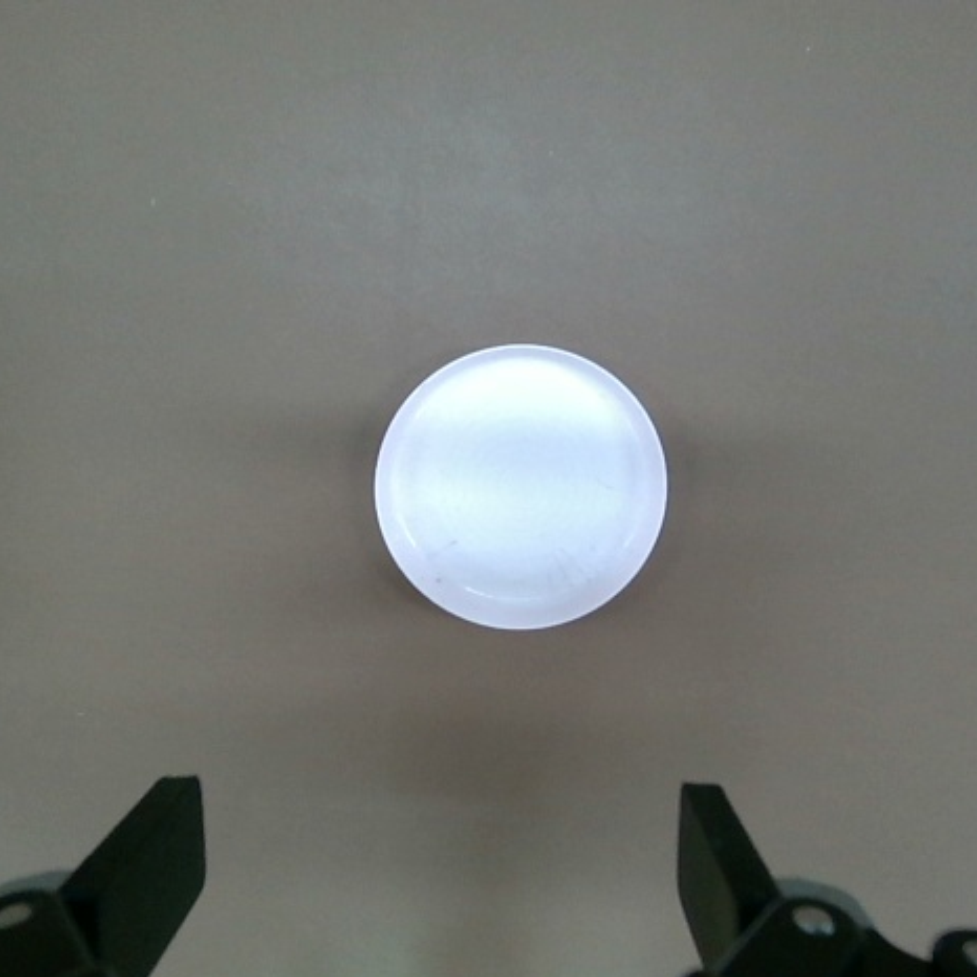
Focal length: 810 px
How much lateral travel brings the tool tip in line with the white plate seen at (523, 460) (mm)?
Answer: Right 27 mm
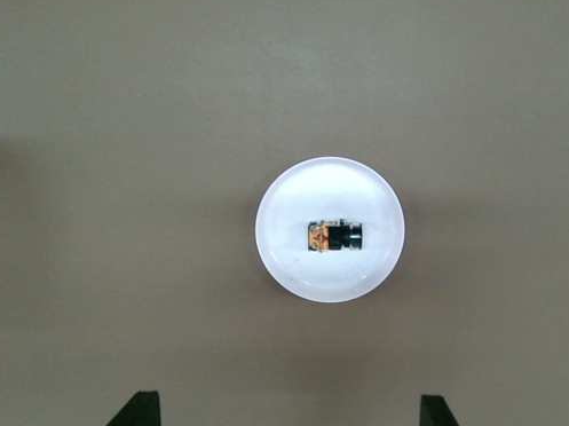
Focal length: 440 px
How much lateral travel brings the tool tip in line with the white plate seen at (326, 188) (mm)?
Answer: Right 18 mm
